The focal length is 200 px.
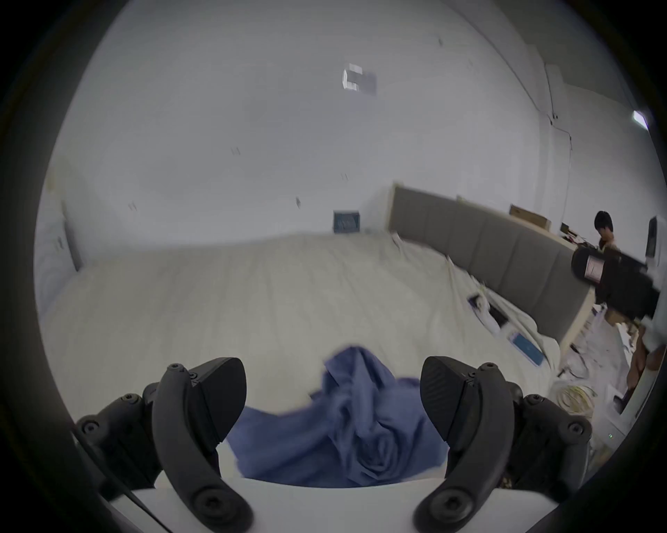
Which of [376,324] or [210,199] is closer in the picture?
[376,324]

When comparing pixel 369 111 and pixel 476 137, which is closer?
pixel 369 111

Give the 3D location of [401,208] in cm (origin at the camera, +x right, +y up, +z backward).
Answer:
(39.8, 34.8, -109.6)

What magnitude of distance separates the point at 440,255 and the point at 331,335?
26.05 inches

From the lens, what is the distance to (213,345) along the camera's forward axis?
0.366 m

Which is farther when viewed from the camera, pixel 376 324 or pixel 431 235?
pixel 431 235

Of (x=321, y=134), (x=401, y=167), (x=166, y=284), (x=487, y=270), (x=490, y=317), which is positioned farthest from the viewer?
(x=401, y=167)

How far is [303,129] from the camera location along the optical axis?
34.38 inches

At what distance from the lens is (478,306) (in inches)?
20.36

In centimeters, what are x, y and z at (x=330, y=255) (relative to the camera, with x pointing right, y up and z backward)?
(-1.4, 5.0, -84.5)

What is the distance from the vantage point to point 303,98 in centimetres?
78.3

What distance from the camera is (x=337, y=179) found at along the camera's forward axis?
107.6cm

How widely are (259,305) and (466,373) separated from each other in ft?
1.730

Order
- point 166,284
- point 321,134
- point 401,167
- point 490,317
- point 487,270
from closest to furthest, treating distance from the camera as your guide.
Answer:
point 490,317, point 166,284, point 487,270, point 321,134, point 401,167

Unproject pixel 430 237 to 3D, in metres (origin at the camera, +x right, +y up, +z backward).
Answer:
(0.481, 0.150, -0.902)

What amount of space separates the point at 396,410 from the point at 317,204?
3.442ft

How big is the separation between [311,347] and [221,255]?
0.625 metres

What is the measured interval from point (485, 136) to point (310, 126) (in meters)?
1.768

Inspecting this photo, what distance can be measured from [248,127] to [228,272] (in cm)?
73.0

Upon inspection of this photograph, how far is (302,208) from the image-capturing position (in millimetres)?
1077

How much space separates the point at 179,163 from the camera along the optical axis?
701mm

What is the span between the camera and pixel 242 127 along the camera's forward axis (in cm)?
75.4

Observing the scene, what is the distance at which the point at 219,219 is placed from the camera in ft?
3.009
